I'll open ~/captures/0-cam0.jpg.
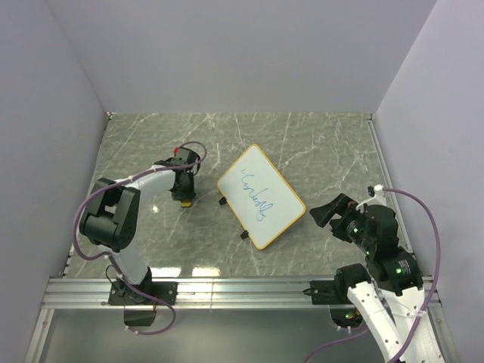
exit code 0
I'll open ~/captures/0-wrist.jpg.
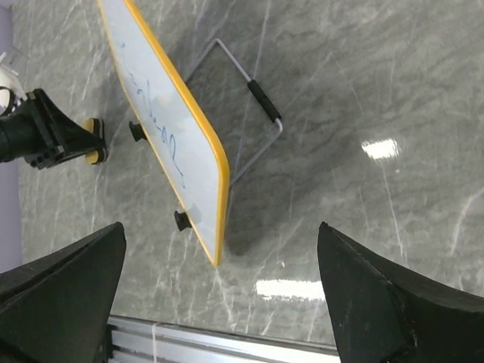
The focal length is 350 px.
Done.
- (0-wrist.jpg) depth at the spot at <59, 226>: 65.3 centimetres.
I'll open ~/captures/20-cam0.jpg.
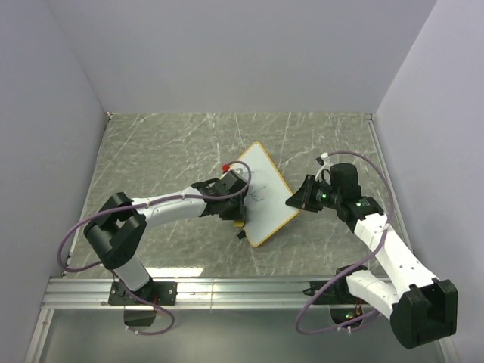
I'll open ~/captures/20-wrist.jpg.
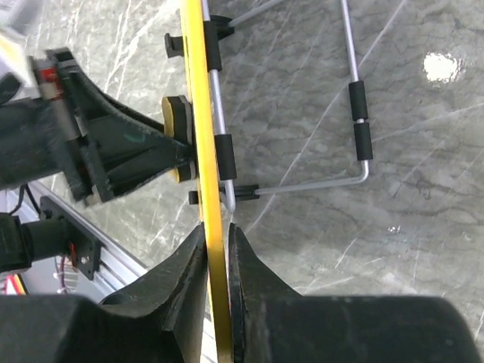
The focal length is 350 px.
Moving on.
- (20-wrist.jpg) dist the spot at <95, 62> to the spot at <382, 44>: 37.9 centimetres.
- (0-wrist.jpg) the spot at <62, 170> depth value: 65.0 centimetres.
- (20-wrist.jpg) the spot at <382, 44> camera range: 23.7 centimetres.
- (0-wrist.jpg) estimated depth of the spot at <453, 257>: 26.1 centimetres.
